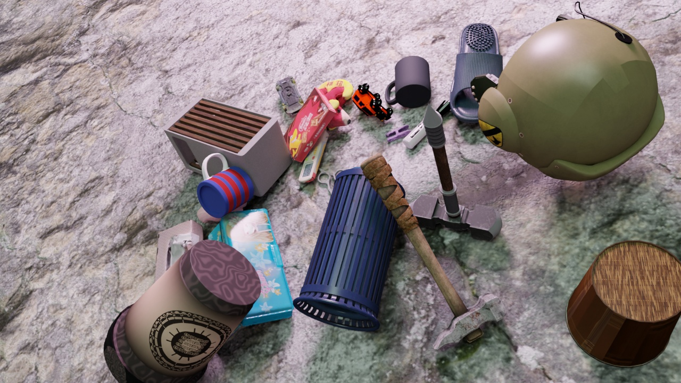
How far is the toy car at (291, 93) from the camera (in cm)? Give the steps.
Edges: (281, 79), (296, 113)
Real size ≈ 8.4 cm
Size in the image = √((296 - 281)² + (113 - 79)²) = 37 px
Focal length ≈ 490 px
Depth = focal length × real size / size in the image = 490 × 8.4 / 37 = 111.2 cm
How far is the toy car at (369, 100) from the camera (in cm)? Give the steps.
Edges: (356, 90), (388, 119)
Real size ≈ 9.0 cm
Size in the image = √((388 - 356)² + (119 - 90)²) = 43 px
Depth = focal length × real size / size in the image = 490 × 9.0 / 43 = 102.6 cm
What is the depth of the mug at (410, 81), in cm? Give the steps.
Edges: (408, 56), (408, 108)
Real size ≈ 10.7 cm
Size in the image = 108 - 56 = 52 px
Depth = focal length × real size / size in the image = 490 × 10.7 / 52 = 100.8 cm
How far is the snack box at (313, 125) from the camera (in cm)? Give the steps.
Edges: (327, 98), (290, 154)
Real size ≈ 13.8 cm
Size in the image = √((327 - 290)² + (154 - 98)²) = 67 px
Depth = focal length × real size / size in the image = 490 × 13.8 / 67 = 100.9 cm
